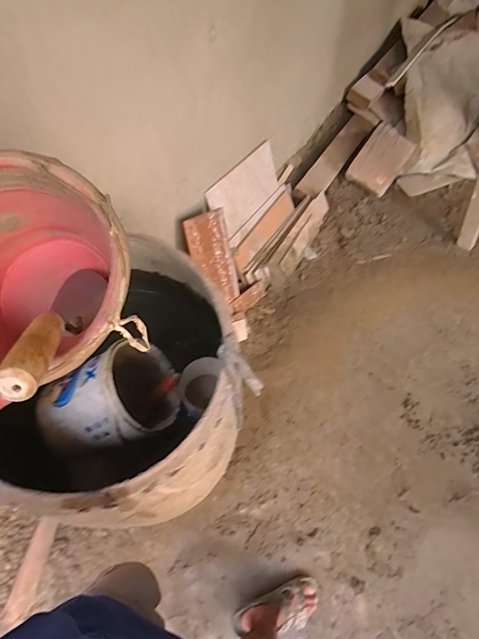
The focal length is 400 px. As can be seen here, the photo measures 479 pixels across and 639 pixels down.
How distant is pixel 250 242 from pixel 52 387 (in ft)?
3.397

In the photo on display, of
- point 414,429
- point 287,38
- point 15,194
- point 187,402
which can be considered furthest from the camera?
point 414,429

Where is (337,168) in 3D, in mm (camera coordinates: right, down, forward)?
(496, -765, 2033)

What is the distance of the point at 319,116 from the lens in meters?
2.038

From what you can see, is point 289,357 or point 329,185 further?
point 329,185

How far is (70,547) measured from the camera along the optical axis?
1160mm

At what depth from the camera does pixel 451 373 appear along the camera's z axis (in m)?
1.564

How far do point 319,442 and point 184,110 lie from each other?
109.6 centimetres

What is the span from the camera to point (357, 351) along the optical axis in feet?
4.959

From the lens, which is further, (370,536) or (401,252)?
(401,252)

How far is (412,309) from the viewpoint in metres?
1.604

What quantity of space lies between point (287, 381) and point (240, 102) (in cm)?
91.9

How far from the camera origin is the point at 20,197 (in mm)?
475

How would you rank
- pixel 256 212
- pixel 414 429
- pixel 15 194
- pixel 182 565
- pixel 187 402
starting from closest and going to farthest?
pixel 15 194 → pixel 187 402 → pixel 182 565 → pixel 414 429 → pixel 256 212

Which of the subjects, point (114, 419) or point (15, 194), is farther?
point (114, 419)

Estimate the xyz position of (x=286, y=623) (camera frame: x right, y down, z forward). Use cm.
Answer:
(13.1, 84.5, 111.5)

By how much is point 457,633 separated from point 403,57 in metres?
2.479

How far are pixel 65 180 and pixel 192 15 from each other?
800 mm

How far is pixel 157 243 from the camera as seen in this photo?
70.5cm

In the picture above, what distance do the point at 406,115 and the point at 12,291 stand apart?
7.096 feet

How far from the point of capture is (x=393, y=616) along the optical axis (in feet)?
3.890

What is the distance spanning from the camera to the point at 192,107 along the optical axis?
3.599 feet

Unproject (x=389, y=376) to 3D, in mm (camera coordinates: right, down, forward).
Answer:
(566, 214, 1516)
